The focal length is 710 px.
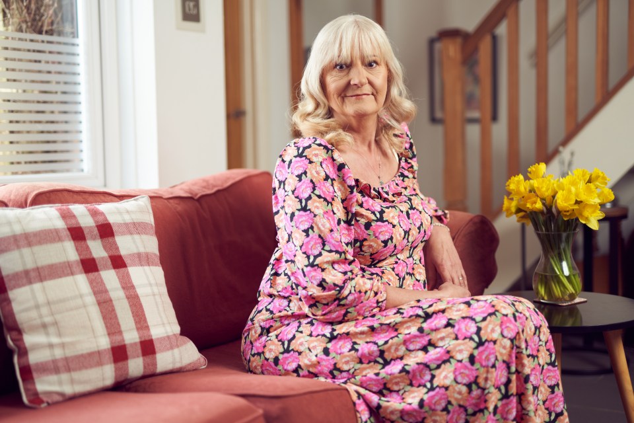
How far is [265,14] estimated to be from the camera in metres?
3.91

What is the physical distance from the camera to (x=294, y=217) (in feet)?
5.71

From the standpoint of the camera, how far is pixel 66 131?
2.61 meters

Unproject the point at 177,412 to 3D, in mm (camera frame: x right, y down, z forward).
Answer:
(-271, 391, 1376)

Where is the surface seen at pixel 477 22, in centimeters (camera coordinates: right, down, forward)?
(111, -131, 490)

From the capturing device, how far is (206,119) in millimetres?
2842

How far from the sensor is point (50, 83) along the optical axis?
2547mm

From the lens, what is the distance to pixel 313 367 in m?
1.69

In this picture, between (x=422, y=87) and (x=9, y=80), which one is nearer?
(x=9, y=80)

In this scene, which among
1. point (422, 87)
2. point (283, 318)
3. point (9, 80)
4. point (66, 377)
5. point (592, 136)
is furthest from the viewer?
point (422, 87)

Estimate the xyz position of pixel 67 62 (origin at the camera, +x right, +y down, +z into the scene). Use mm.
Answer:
(-916, -546, 2588)

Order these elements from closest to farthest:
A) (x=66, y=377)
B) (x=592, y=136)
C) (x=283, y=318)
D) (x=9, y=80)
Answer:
(x=66, y=377) → (x=283, y=318) → (x=9, y=80) → (x=592, y=136)

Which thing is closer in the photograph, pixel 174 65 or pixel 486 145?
pixel 174 65

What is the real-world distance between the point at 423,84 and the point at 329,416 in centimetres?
376

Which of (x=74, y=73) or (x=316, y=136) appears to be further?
(x=74, y=73)

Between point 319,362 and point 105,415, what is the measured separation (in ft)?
1.72

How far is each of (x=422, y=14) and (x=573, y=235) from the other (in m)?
3.20

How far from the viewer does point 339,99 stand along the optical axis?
6.57 ft

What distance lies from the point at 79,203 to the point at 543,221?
1.31 m

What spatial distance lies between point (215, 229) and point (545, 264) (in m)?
1.00

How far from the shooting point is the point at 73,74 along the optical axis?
262 centimetres

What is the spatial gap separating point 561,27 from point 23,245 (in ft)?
12.6

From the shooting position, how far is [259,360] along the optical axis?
1781mm
